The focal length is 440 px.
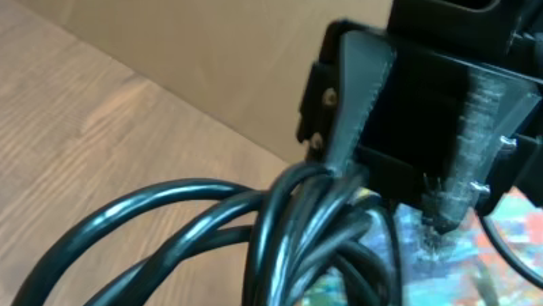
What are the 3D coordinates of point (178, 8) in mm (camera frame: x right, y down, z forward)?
(-172, -264, 827)

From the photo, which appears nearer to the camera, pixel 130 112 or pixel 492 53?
pixel 492 53

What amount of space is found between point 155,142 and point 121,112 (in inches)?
3.19

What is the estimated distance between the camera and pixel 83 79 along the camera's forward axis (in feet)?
2.58

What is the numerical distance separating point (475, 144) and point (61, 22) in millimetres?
891

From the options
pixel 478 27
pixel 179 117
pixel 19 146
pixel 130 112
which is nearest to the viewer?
pixel 478 27

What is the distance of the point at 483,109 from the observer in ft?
0.54

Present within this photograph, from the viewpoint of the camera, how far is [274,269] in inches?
3.28

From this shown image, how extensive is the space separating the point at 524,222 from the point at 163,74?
0.87 meters

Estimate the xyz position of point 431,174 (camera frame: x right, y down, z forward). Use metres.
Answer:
(0.073, 0.010, 0.204)

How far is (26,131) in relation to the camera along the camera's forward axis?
62.3 cm

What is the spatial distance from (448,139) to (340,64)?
0.206 feet

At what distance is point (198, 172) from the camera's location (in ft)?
2.56

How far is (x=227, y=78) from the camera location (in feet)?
2.91

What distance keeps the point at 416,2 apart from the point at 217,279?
52.1 cm

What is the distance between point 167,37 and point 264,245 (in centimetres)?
82.8

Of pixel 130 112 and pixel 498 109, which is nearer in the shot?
pixel 498 109

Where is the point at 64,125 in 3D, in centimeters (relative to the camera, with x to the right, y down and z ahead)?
(-32.0, -4.2, 67.6)

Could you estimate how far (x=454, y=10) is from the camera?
0.18m

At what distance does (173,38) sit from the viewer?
33.74 inches

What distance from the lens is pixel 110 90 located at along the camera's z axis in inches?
31.73

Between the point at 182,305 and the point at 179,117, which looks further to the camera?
the point at 179,117

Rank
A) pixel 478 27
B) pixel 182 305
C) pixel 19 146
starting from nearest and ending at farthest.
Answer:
pixel 478 27
pixel 182 305
pixel 19 146
